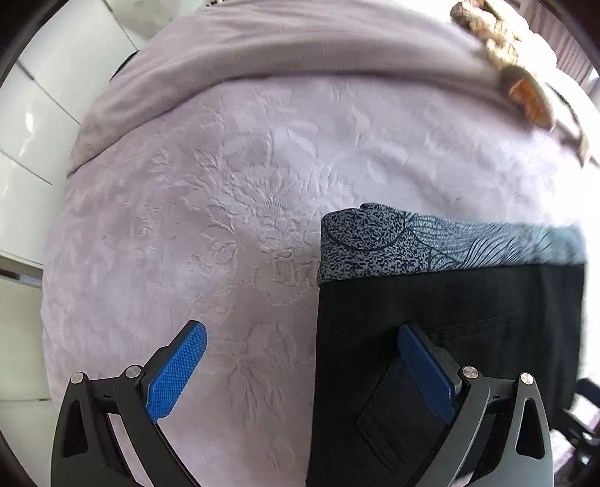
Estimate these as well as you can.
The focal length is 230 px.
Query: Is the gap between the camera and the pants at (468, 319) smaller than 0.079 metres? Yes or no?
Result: no
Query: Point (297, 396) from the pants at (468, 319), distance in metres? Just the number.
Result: 0.137
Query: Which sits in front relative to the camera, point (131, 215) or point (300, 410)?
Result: point (300, 410)
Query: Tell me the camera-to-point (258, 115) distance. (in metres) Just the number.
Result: 0.212
